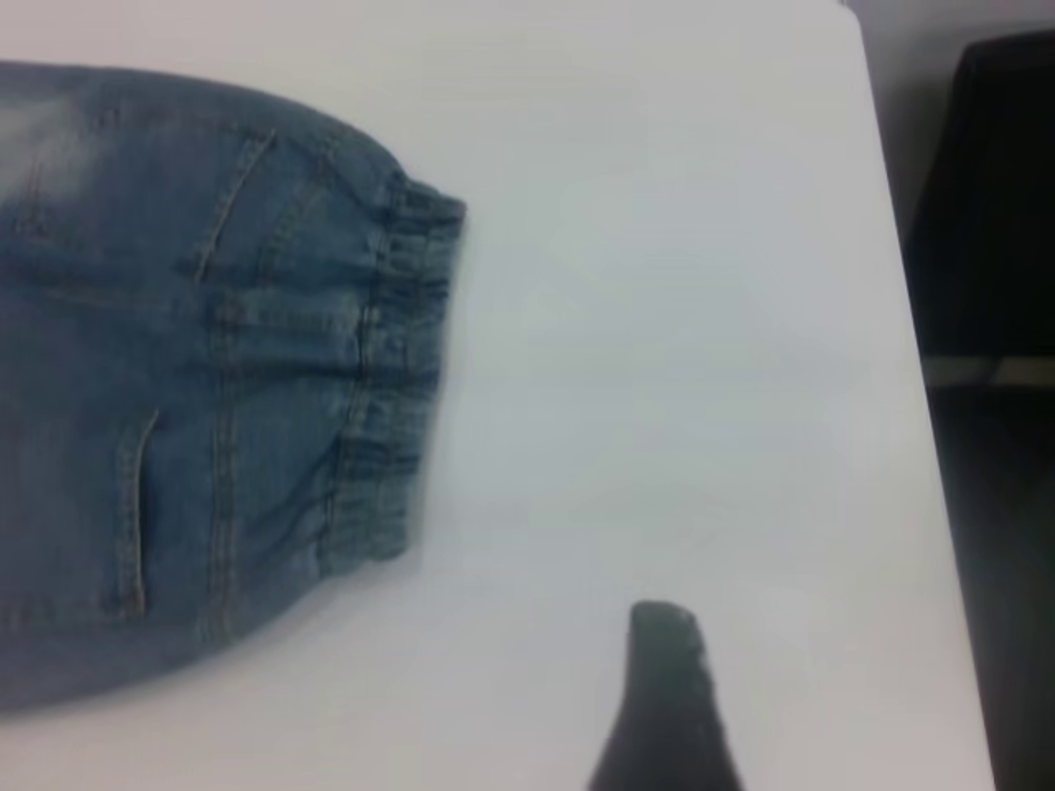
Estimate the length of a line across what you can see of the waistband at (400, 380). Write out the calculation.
Real size: about 4.2 cm
Opposite edges: (356, 373), (435, 387)
Apparent size = sqrt((435 - 356)^2 + (387 - 373)^2) = 80 px
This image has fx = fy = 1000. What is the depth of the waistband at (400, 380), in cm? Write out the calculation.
Depth = focal length * real size / apparent size = 1000 * 4.2 / 80 = 52.5 cm
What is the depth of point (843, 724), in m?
0.452
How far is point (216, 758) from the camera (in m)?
0.450
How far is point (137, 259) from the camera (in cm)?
54.6
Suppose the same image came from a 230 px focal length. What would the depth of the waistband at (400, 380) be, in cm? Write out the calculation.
Depth = focal length * real size / apparent size = 230 * 4.2 / 80 = 12.1 cm
